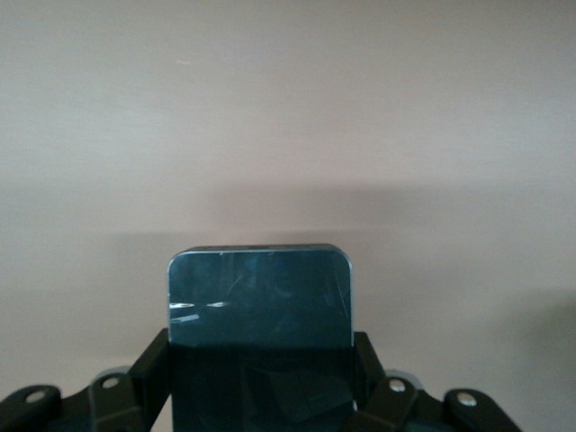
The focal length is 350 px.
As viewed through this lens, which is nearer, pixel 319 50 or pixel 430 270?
pixel 319 50

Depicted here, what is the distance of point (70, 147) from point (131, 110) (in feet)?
0.154

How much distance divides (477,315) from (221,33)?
0.272 meters

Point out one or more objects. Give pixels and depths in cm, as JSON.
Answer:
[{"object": "black glossy phone", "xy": [259, 297], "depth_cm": 13.9}]

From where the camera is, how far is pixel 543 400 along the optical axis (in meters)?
0.279

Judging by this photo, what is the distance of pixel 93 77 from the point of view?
22.0 centimetres

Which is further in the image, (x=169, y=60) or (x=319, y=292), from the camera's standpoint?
(x=169, y=60)

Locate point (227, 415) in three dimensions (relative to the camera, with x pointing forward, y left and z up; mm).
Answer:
(138, 25, -79)

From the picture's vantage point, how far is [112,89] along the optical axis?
222mm

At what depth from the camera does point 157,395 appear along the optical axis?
12.8cm

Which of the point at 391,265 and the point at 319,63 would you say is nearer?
the point at 319,63

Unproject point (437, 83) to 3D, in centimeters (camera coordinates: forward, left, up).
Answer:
(23.7, -10.1, 9.2)

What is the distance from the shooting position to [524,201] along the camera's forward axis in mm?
254

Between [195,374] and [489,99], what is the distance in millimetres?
251

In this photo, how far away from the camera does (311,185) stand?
24.0 centimetres

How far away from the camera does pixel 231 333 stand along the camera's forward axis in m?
0.139

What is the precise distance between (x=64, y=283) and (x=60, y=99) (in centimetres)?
12.3

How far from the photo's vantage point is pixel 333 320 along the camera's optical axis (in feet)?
0.454
